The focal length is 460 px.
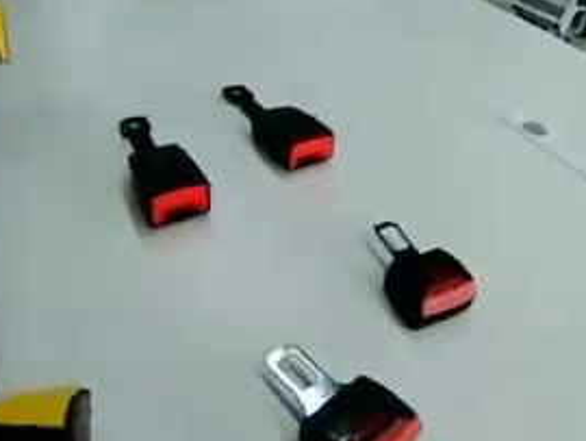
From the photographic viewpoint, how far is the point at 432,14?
34.08 inches

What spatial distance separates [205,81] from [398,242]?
300 millimetres

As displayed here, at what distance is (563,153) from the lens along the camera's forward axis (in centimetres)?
48.6

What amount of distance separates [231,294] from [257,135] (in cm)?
17.3

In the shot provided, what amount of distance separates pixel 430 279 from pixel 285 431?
12.8 centimetres

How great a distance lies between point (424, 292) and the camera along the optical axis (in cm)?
26.9

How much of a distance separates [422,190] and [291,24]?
0.421 metres

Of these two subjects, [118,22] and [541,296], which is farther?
[118,22]

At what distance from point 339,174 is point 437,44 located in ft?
1.492

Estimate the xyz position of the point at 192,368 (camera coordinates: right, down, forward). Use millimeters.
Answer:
(-58, 84, 247)

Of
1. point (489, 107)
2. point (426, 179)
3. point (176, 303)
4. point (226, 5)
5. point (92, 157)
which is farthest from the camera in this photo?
point (226, 5)

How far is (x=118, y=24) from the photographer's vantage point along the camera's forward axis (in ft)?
2.028

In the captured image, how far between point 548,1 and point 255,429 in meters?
3.046

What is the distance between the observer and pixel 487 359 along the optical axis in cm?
26.7

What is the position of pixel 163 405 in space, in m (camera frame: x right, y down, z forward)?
(-0.071, 0.100, 0.227)

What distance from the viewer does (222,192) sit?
36.1 cm

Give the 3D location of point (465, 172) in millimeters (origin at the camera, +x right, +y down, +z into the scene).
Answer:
(167, -46, 423)

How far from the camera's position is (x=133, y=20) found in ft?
2.093

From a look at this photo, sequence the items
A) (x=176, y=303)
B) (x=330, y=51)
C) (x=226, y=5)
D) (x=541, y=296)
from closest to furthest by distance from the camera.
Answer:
(x=176, y=303) < (x=541, y=296) < (x=330, y=51) < (x=226, y=5)

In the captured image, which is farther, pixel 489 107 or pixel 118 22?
pixel 118 22

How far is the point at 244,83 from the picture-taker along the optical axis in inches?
19.90

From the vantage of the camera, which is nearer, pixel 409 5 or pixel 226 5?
pixel 226 5

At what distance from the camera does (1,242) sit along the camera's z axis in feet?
0.955
